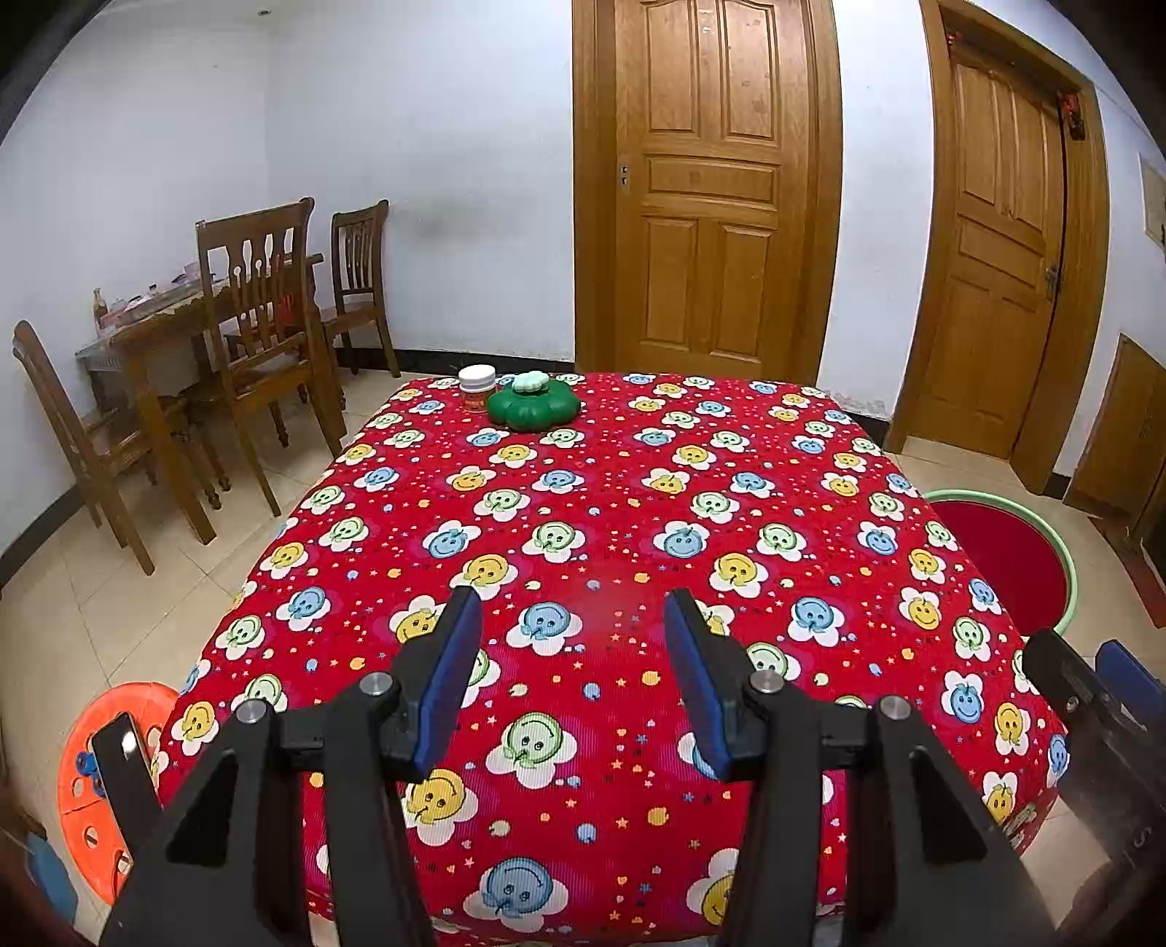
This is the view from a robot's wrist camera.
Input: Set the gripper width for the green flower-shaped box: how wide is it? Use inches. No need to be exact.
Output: 4 inches.
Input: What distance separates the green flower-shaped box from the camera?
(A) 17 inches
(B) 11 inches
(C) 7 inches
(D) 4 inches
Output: A
